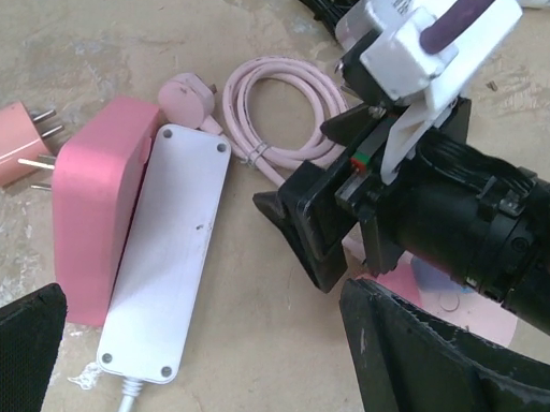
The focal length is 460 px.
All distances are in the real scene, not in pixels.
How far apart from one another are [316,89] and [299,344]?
187 millimetres

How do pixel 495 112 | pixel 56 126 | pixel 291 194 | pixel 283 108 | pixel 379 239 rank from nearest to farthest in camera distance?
pixel 291 194 → pixel 379 239 → pixel 56 126 → pixel 283 108 → pixel 495 112

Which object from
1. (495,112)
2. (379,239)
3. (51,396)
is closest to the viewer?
(379,239)

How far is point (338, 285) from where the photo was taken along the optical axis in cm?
33.0

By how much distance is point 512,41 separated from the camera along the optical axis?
401 millimetres

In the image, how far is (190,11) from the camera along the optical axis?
347mm

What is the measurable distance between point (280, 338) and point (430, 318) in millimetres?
216

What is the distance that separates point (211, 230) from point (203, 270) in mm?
39

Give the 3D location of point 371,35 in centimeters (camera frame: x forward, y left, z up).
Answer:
(15.2, -3.1, 5.5)

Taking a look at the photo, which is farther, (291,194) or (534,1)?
(534,1)

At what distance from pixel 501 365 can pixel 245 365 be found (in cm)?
24.4

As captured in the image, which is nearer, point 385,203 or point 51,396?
point 385,203

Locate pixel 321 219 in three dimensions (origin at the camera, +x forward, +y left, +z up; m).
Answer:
(0.205, -0.020, -0.006)

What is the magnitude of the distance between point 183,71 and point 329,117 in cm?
11.5

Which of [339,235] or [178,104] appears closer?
[339,235]

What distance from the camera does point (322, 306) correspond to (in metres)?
0.33

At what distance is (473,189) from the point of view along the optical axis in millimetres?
201

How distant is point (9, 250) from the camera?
0.29 metres

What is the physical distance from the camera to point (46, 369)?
0.396ft

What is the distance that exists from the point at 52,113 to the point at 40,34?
0.210 feet

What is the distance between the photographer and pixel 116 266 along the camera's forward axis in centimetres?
26.2

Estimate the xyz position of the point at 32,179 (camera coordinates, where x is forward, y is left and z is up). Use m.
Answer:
(0.301, 0.166, 0.018)

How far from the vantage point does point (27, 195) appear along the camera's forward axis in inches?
11.76
